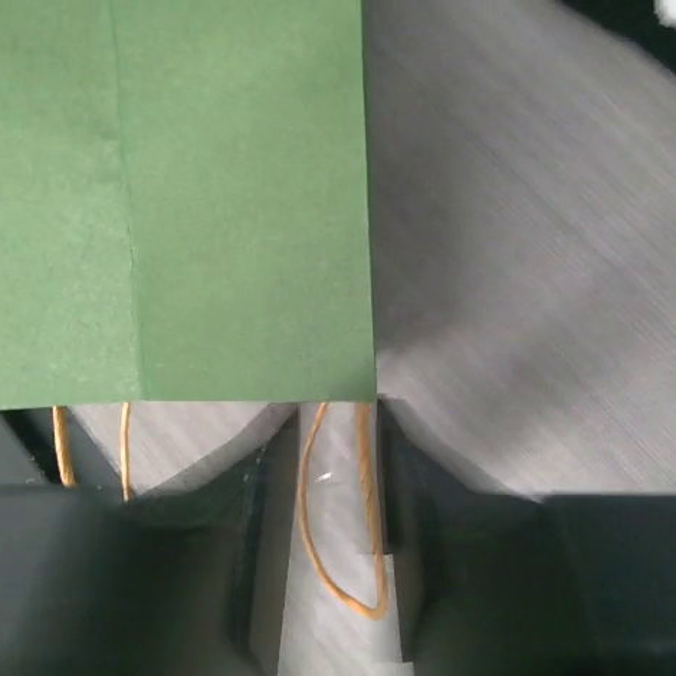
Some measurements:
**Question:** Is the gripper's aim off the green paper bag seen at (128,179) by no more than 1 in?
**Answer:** No

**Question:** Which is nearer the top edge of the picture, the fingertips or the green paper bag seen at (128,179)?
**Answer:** The green paper bag seen at (128,179)

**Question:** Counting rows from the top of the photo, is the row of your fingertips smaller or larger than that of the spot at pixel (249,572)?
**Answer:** Smaller

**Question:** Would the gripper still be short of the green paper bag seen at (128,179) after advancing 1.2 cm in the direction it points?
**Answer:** Yes

